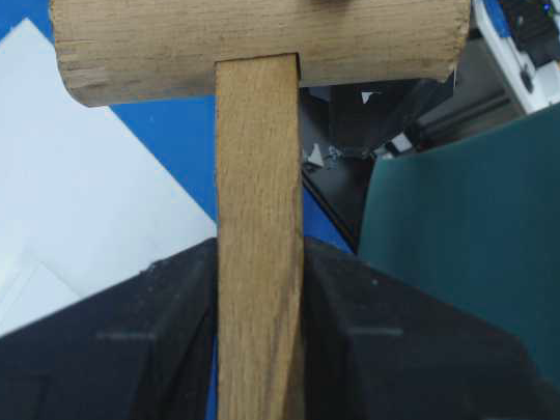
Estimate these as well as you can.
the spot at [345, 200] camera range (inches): 29.4
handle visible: Y
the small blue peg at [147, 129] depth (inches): no small blue peg in this image
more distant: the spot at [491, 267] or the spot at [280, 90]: spot at [491, 267]
